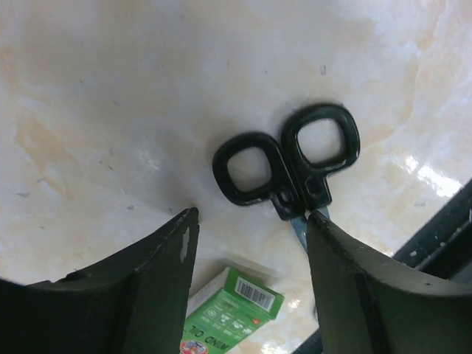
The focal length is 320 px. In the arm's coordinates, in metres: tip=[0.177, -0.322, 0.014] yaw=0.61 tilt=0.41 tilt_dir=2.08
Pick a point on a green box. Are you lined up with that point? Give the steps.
Green box: at (234, 305)
Going straight down, the gripper lands at: (248, 213)
Gap right in the picture: about -0.008 m
Gap up in the picture: about -0.043 m
Picture right, in the arm's axes = (cos(yaw), sin(yaw)) = (cos(0.61), sin(0.61)) = (0.820, 0.573)
Picture up, in the arm's axes = (-sin(yaw), cos(yaw)) = (-0.573, 0.820)
Move = gap right * picture right + gap up * picture up = -0.008 * (0.820, 0.573) + (-0.043) * (-0.573, 0.820) = (0.018, -0.040) m
Target = tip + move = (0.177, -0.322) + (0.018, -0.040) = (0.195, -0.362) m
Length of the move = sqrt(0.018^2 + (-0.040)^2) = 0.044 m
Lined up (within 0.02 m)? 0.044 >= 0.02, so no
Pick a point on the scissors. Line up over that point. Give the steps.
Scissors: at (297, 192)
Going straight down, the gripper lands at: (248, 213)
Gap right in the picture: about 0.022 m
Gap up in the picture: about 0.013 m
Picture right, in the arm's axes = (cos(yaw), sin(yaw)) = (cos(0.61), sin(0.61)) = (0.820, 0.573)
Picture up, in the arm's axes = (-sin(yaw), cos(yaw)) = (-0.573, 0.820)
Move = gap right * picture right + gap up * picture up = 0.022 * (0.820, 0.573) + 0.013 * (-0.573, 0.820) = (0.011, 0.023) m
Target = tip + move = (0.177, -0.322) + (0.011, 0.023) = (0.188, -0.299) m
Length of the move = sqrt(0.011^2 + 0.023^2) = 0.025 m
Lined up already (within 0.02 m)? 0.025 >= 0.02, so no
